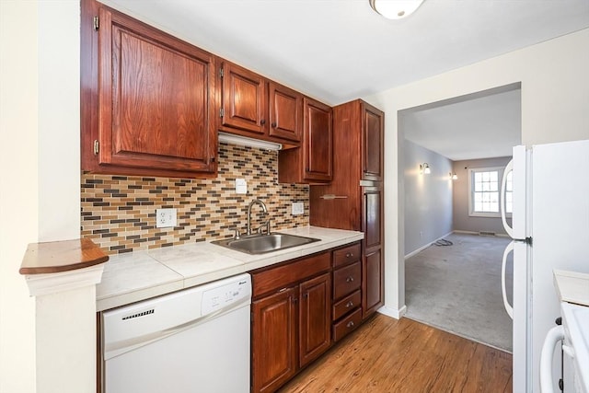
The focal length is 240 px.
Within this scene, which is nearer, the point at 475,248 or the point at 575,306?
the point at 575,306

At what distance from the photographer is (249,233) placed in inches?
81.3

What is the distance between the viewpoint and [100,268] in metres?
0.72

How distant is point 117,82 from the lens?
117cm

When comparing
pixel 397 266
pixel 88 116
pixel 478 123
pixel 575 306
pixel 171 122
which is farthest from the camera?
pixel 478 123

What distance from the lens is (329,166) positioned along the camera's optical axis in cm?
245

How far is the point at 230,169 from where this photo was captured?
198cm

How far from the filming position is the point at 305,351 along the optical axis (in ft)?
5.48

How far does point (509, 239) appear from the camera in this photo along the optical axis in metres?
6.86

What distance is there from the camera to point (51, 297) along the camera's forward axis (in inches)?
25.0

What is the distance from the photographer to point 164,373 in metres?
1.02

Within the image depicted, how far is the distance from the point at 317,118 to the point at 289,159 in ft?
1.60

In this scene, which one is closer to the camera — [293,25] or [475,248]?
[293,25]

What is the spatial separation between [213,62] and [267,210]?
1.24 metres

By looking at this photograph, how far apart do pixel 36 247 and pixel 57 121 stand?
454 millimetres

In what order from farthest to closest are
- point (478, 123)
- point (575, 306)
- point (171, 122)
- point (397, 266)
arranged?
point (478, 123)
point (397, 266)
point (171, 122)
point (575, 306)

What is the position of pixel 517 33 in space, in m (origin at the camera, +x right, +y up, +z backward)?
(1.56, 1.14, -1.67)

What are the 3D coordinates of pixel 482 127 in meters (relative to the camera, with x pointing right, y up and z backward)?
(3.20, 1.18, -4.07)

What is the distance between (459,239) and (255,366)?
7.37m

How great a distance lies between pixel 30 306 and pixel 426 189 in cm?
658

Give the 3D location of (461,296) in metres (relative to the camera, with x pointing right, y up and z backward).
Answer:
(2.10, -1.26, -3.01)

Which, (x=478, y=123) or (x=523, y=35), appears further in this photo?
(x=478, y=123)

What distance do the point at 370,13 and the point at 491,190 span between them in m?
8.31
